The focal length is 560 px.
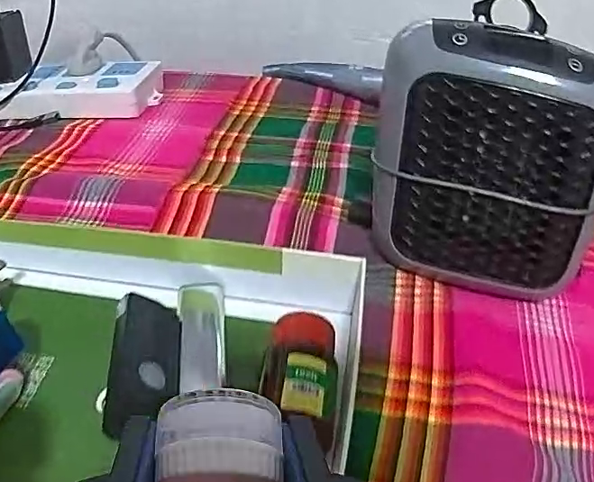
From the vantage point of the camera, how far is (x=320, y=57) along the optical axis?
2.014ft

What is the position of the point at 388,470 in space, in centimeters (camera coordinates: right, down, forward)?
(3.8, 8.9, 20.3)

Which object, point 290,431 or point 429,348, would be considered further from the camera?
point 429,348

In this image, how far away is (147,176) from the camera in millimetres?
365

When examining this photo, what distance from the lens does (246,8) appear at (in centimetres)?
58.7

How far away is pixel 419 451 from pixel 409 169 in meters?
0.13

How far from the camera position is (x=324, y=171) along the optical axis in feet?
1.24

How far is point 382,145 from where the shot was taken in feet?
0.85

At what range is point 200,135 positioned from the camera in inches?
16.46

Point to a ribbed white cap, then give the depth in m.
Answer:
[216,442], 0.099 m

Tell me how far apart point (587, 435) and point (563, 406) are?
0.02 meters

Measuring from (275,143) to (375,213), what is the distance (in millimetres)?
150

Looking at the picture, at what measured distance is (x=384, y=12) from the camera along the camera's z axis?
22.69 inches

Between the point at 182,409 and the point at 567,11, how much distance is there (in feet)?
2.07

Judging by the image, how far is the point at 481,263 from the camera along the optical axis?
0.865 feet

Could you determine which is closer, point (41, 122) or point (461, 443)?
point (461, 443)

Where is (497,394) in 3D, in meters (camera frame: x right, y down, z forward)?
(0.092, 0.066, 0.232)

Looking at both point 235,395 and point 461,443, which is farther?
point 461,443
